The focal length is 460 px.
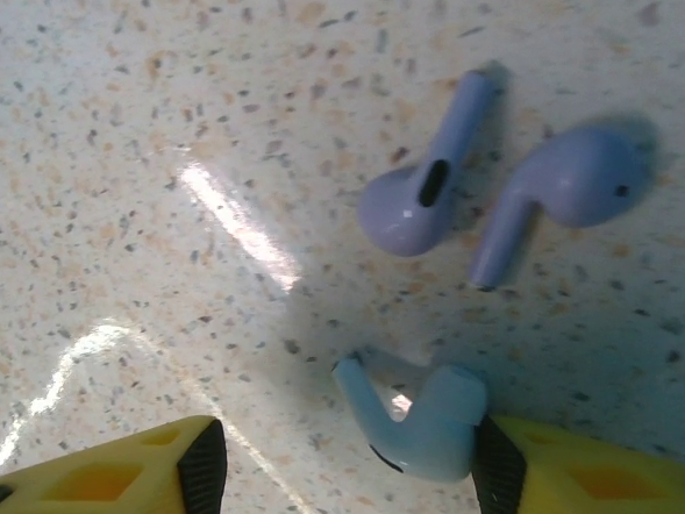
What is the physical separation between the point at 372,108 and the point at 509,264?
3.8 cm

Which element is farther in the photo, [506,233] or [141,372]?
[141,372]

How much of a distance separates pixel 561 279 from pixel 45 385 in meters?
0.143

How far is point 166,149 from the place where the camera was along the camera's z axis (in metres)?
0.102

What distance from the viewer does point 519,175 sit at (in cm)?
7.6

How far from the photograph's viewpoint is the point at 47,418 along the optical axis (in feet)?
0.451

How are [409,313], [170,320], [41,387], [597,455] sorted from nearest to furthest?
[597,455] < [409,313] < [170,320] < [41,387]

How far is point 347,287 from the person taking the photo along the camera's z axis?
0.313 feet

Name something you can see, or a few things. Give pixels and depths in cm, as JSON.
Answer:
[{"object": "pale blue earbud", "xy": [416, 434], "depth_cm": 8.8}]

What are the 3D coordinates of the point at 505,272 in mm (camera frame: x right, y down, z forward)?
(30, 3, 84)

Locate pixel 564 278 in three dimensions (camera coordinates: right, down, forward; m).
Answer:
(0.040, 0.004, 0.081)

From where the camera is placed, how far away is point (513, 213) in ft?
0.252

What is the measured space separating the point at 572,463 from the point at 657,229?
40mm

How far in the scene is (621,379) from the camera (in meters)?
0.082

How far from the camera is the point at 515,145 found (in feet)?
0.259

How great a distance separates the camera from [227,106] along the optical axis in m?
0.095

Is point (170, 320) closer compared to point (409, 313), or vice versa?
point (409, 313)
